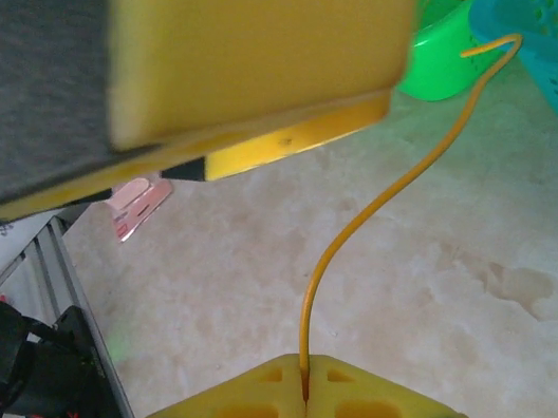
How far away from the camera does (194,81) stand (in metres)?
0.038

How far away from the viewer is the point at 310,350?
0.998ft

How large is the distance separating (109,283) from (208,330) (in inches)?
7.10

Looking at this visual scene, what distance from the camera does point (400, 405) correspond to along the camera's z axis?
2.62 inches

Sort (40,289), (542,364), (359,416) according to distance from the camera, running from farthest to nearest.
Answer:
1. (40,289)
2. (542,364)
3. (359,416)

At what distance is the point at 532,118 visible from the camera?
29.9 cm

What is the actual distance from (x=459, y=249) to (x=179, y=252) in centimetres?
28.4

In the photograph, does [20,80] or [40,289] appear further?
[40,289]

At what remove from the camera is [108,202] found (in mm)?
535

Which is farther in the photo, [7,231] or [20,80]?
[7,231]

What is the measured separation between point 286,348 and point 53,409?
0.770ft

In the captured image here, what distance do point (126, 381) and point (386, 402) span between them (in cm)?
38.4

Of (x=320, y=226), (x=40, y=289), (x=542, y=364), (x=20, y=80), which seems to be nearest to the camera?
(x=20, y=80)

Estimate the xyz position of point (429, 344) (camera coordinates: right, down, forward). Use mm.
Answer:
(97, 88, 260)

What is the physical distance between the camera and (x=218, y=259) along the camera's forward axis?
40.8 cm

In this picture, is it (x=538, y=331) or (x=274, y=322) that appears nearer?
(x=538, y=331)

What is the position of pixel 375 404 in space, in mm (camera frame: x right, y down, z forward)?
(16, 33, 69)

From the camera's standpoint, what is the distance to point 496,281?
257mm

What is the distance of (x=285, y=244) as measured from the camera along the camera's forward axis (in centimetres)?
37.0

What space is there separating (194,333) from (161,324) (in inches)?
1.91

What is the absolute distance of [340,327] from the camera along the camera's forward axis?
300 mm

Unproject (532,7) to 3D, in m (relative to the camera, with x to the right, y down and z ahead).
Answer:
(0.154, -0.122, 0.246)

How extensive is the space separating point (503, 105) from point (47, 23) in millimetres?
350
